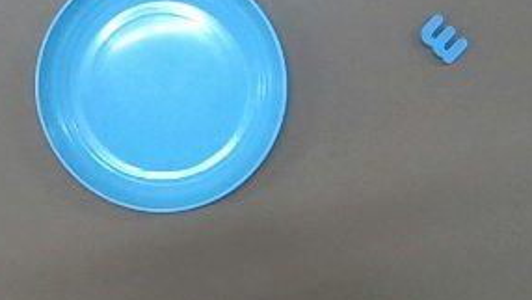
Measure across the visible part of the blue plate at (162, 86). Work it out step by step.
Physical size ≈ 19.9 cm
Edge pixels: (36, 86), (287, 86)
Size in pixels = 287 − 36 = 251 px
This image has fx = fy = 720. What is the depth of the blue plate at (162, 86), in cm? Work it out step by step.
Depth = focal length × physical size / size in pixels = 720 × 19.9 / 251 = 57.1 cm
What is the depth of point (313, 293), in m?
0.601
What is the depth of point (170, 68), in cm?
58.2
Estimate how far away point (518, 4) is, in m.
0.577
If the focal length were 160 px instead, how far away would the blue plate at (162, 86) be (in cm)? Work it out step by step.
Depth = focal length × physical size / size in pixels = 160 × 19.9 / 251 = 12.7 cm
